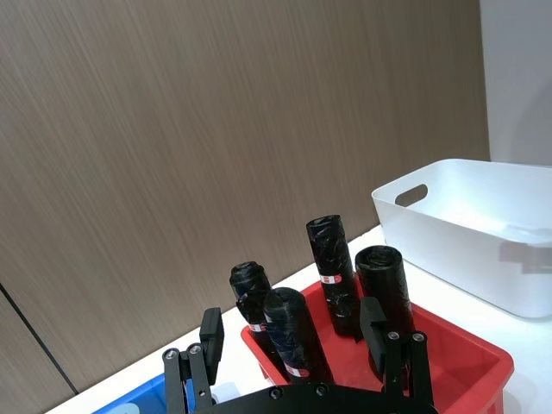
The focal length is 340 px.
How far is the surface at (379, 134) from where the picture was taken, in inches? Approx. 27.0 in
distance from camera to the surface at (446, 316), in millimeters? Approx. 450 mm
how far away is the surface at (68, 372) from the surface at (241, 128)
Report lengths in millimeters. Approx. 461 mm
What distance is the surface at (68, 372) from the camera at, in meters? Approx. 0.510 m
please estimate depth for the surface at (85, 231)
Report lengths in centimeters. Approx. 48.7 cm
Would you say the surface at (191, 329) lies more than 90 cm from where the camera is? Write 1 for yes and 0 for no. 0
